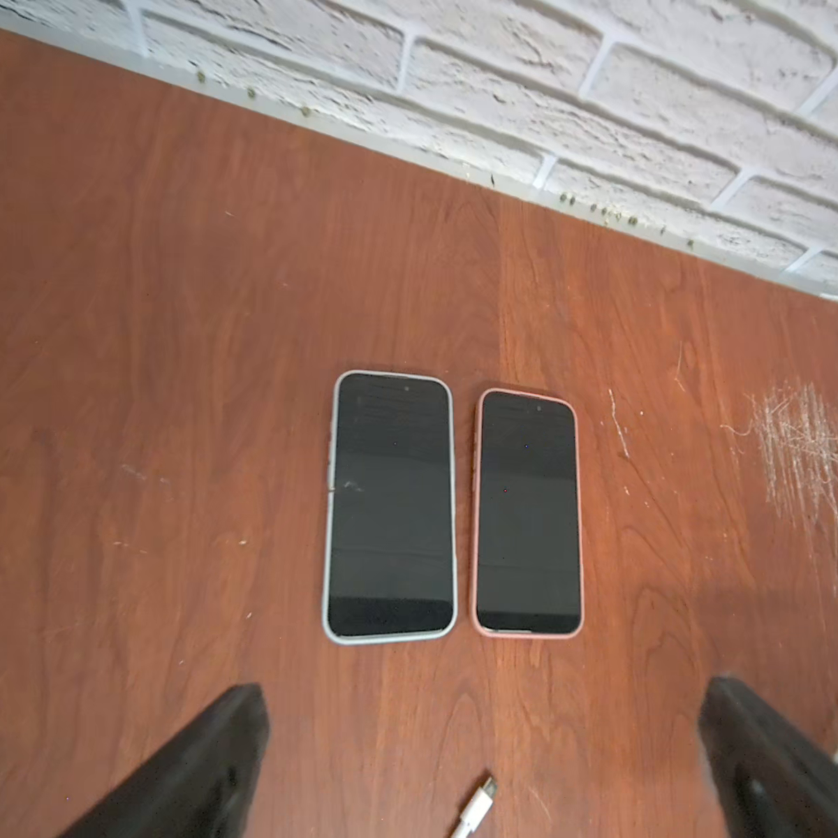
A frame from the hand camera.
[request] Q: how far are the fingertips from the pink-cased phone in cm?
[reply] It's 21.6cm.
